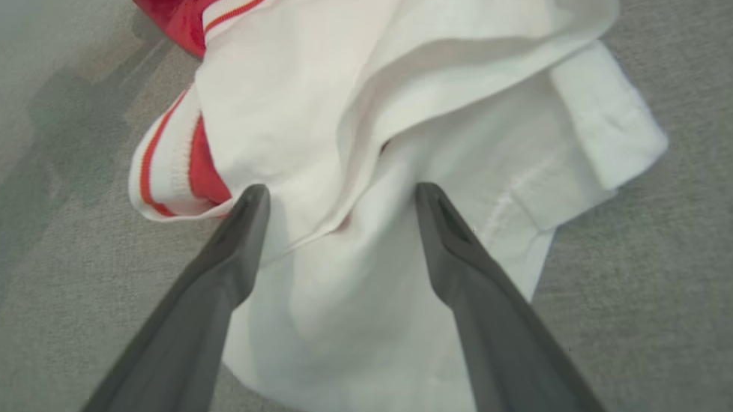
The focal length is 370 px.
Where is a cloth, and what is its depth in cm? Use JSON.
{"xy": [410, 65], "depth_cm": 9.1}
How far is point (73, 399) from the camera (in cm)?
15.8
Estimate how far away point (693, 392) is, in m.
0.088
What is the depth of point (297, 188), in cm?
10.7
